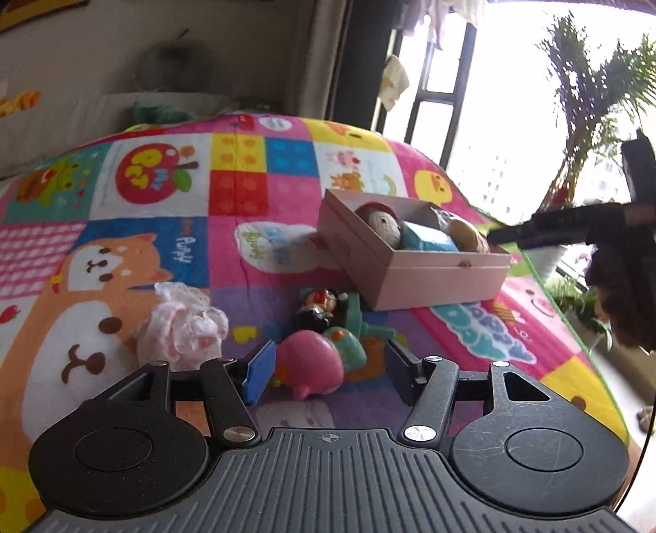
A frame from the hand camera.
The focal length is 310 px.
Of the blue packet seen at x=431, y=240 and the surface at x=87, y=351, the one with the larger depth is the blue packet seen at x=431, y=240.
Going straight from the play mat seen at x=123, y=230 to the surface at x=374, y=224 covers 33.1 cm.
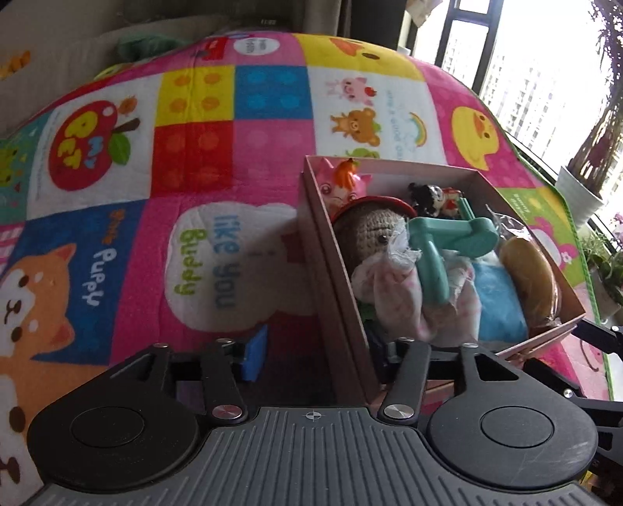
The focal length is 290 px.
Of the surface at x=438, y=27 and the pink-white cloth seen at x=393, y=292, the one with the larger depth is the surface at x=438, y=27.
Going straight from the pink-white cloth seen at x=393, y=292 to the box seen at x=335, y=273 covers 3.5 cm.
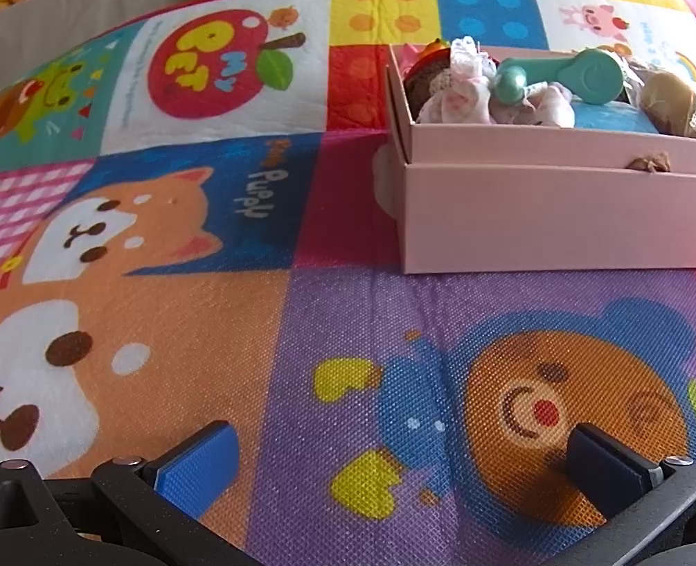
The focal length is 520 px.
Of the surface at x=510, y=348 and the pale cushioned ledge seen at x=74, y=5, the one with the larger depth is the pale cushioned ledge seen at x=74, y=5.
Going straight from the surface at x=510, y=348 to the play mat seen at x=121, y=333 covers 15.6 cm.
